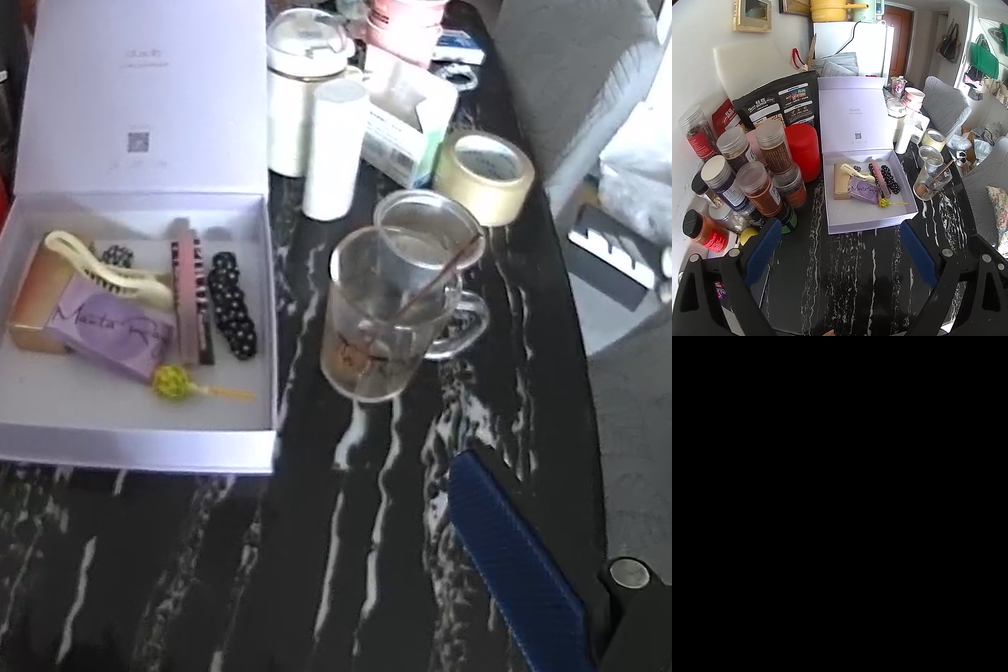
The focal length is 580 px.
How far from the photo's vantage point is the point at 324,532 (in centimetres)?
37.8

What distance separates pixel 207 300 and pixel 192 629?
259 millimetres

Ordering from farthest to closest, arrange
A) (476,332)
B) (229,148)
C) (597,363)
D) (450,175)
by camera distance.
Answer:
(597,363), (450,175), (229,148), (476,332)

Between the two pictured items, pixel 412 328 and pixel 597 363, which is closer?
pixel 412 328

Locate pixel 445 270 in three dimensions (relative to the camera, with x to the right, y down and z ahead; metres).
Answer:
(0.075, -0.042, 0.388)

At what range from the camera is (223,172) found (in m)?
0.47

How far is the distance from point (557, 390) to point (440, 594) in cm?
20.4

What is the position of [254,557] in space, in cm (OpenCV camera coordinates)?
(-4.8, 14.6, 35.9)

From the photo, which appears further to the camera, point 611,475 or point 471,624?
point 611,475

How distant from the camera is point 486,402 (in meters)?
0.46

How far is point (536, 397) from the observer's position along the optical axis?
0.47 metres

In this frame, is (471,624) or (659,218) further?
(659,218)

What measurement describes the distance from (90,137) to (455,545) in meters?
0.44

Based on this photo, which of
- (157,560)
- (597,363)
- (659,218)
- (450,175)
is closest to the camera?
(157,560)

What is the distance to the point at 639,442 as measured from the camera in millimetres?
563

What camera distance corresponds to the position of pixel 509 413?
45.4 centimetres

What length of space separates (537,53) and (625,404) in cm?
51.1

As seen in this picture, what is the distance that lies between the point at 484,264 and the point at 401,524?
0.885 ft

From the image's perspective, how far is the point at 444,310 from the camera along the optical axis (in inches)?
15.69

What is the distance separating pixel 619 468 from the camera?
1.879 feet

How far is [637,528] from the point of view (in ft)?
1.69

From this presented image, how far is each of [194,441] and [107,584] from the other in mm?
113

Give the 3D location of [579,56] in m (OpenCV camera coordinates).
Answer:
(0.345, -0.356, 0.668)
